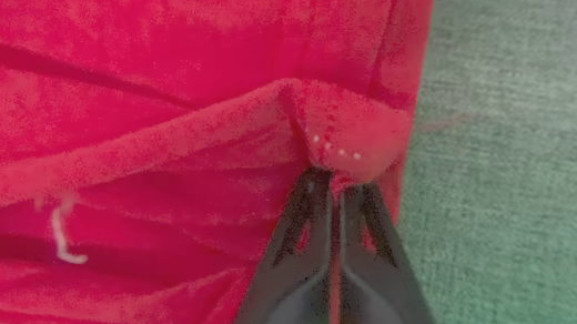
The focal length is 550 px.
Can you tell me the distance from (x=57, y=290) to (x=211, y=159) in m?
0.037

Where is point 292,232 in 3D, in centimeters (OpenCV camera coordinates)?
(0.1, 1.0, 8.4)

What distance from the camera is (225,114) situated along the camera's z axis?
0.093 m

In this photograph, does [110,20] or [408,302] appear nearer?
[408,302]

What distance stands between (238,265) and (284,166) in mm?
19

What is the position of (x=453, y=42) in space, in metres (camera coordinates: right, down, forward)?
(0.030, -0.022, 0.098)

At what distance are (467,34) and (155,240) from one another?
0.221 ft

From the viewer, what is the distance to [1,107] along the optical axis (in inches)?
4.00

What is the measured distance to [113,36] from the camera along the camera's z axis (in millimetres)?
96

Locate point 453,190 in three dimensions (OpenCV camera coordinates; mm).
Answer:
(30, 5, 99)

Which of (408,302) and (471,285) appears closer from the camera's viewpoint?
(408,302)

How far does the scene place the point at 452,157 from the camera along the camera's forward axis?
0.099 metres

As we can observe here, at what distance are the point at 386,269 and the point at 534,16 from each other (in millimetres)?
56

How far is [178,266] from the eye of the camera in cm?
10.2

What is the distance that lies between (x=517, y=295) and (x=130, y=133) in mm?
74

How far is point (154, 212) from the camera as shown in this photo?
0.100 metres

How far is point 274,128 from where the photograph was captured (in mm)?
94

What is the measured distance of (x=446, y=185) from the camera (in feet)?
0.326

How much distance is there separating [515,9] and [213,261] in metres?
0.071

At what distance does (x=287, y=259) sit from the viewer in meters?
0.078

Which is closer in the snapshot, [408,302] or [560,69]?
[408,302]
